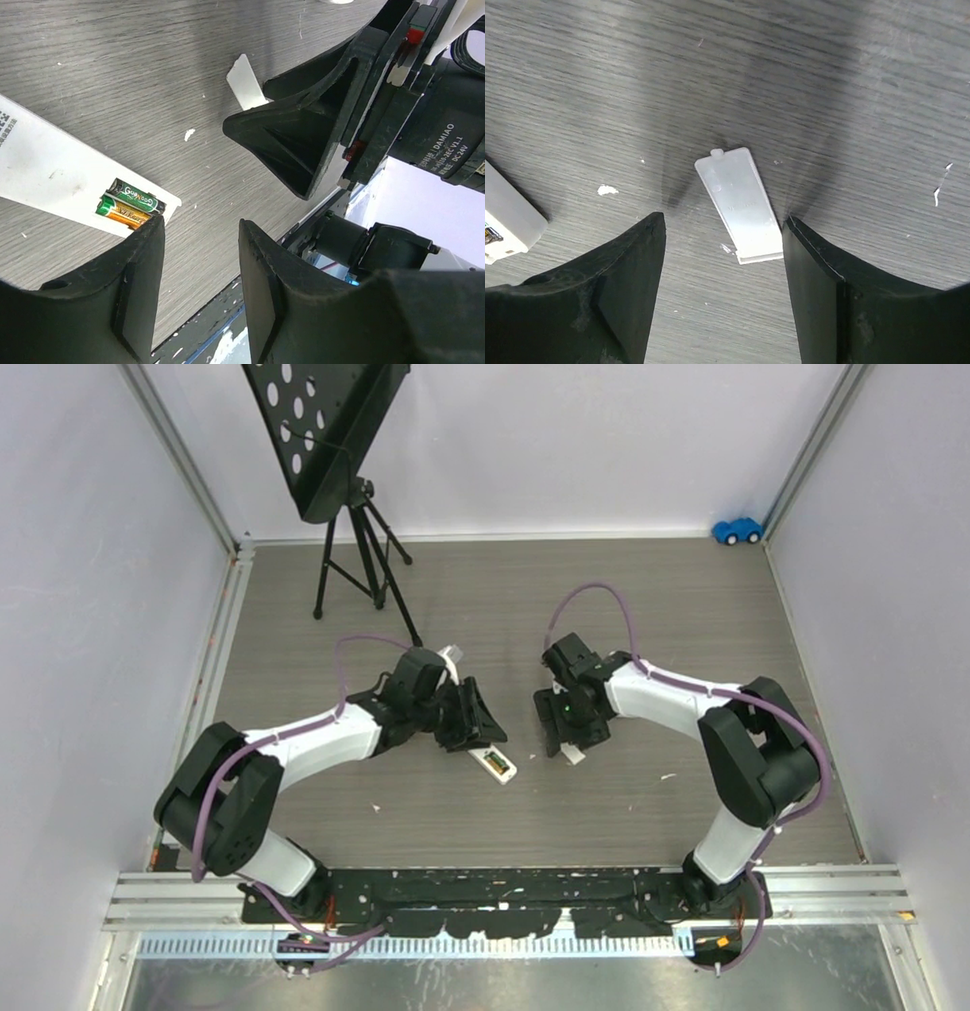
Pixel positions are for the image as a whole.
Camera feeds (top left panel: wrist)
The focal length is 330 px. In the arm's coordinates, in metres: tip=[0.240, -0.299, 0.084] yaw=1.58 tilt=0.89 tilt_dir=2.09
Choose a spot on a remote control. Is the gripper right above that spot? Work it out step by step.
Remote control: at (28, 163)
Where the gripper would land: (134, 187)
Offset right in the image ~ -0.049 m
Offset up in the image ~ 0.030 m
Image right, in the arm's axes = (cos(yaw), sin(yaw)) = (cos(1.58), sin(1.58)) = (-0.009, 1.000)
Image up, in the arm's axes = (-sin(yaw), cos(yaw)) = (-1.000, -0.009)
Move = offset right * image right + offset up * image up = -0.049 * (-0.009, 1.000) + 0.030 * (-1.000, -0.009) = (-0.030, -0.049) m
Goal = tip + move = (0.240, -0.299) + (-0.030, -0.049) = (0.210, -0.348) m
Length of the move = sqrt((-0.030)**2 + (-0.049)**2) = 0.057 m
Lined up (within 0.02 m)? 0.057 >= 0.02, so no
